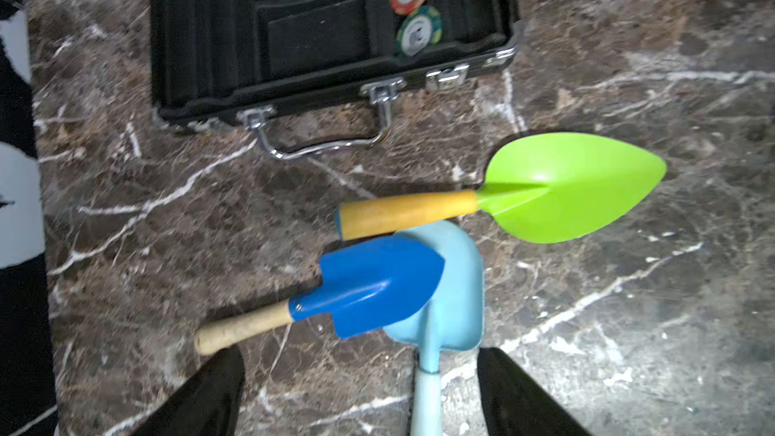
Question: What translation, sideways and vertical only, points the jaws at the black case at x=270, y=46? Use millimeters. No need to be exact.
Answer: 79 to the left, 85 up

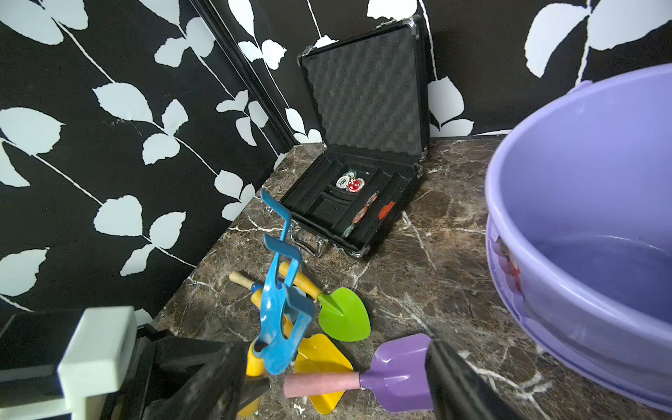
Question: What translation, sideways and vertical only, points the jaws at the purple bucket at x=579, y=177? Use millimeters. No need to be exact.
Answer: 247 to the right, 15 up

